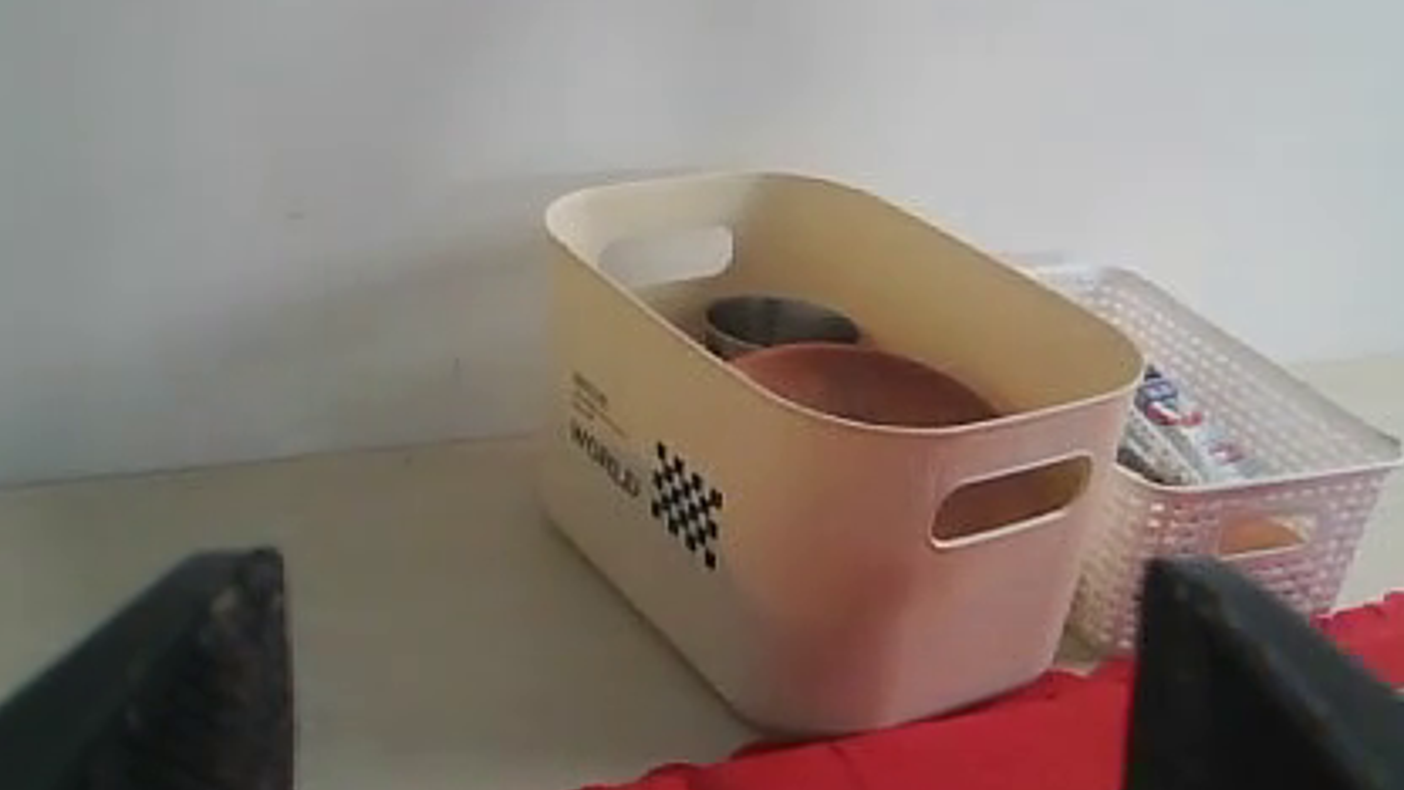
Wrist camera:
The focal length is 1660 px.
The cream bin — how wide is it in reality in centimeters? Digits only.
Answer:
24.1
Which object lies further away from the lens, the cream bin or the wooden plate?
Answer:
wooden plate
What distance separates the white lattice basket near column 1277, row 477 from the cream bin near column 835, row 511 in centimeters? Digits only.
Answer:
21.3
